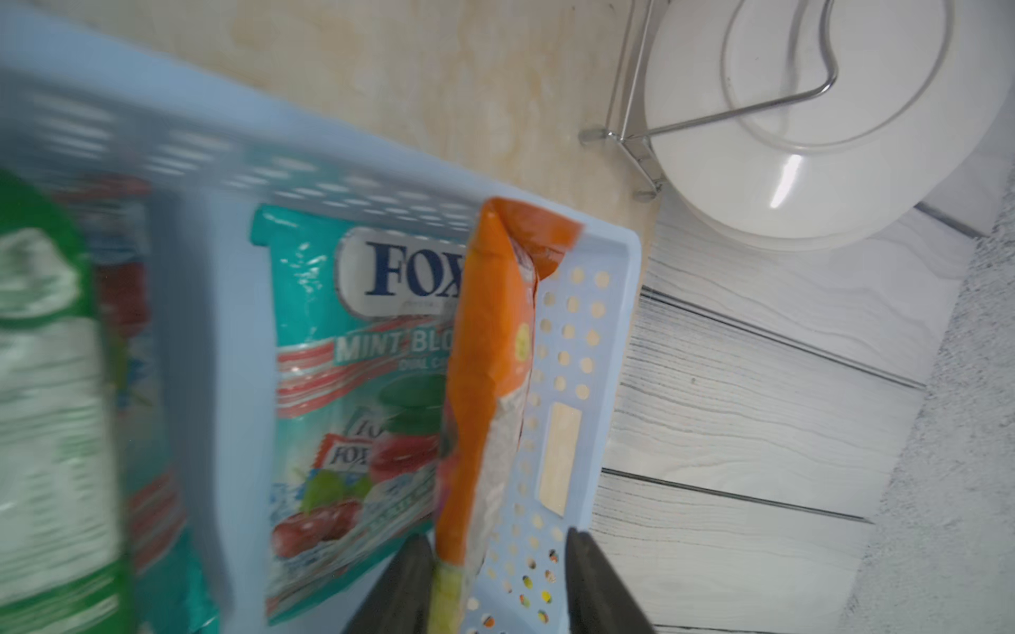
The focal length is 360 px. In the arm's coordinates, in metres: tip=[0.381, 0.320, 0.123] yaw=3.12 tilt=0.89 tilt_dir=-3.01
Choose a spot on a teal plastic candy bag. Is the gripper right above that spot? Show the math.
Teal plastic candy bag: at (350, 384)
Where the gripper would land: (350, 425)
Error right in the image ≈ 0.002 m
Error up in the image ≈ 0.016 m
Image right, in the arm's axes = (cos(yaw), sin(yaw)) = (cos(3.12), sin(3.12)) = (-1.000, 0.022)
Image up, in the arm's axes = (-sin(yaw), cos(yaw)) = (-0.022, -1.000)
Move = error right × image right + error up × image up = 0.002 × (-1.000, 0.022) + 0.016 × (-0.022, -1.000) = (-0.002, -0.016) m
New position = tip + move = (0.381, 0.320) + (-0.002, -0.016) = (0.379, 0.304) m
Distance to move = √((-0.002)² + (-0.016)²) = 0.016 m
Lined up (within 0.02 m)? 0.016 < 0.02, so yes
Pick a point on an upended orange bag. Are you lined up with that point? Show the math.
Upended orange bag: at (489, 356)
Where the gripper would land: (350, 425)
Error right in the image ≈ -0.003 m
Error up in the image ≈ 0.050 m
Image right, in the arm's axes = (cos(yaw), sin(yaw)) = (cos(3.12), sin(3.12)) = (-1.000, 0.022)
Image up, in the arm's axes = (-sin(yaw), cos(yaw)) = (-0.022, -1.000)
Move = error right × image right + error up × image up = -0.003 × (-1.000, 0.022) + 0.050 × (-0.022, -1.000) = (0.002, -0.050) m
New position = tip + move = (0.381, 0.320) + (0.002, -0.050) = (0.383, 0.270) m
Distance to move = √(0.002² + (-0.050)²) = 0.050 m
Lined up (within 0.02 m)? 0.050 ≥ 0.02, so no
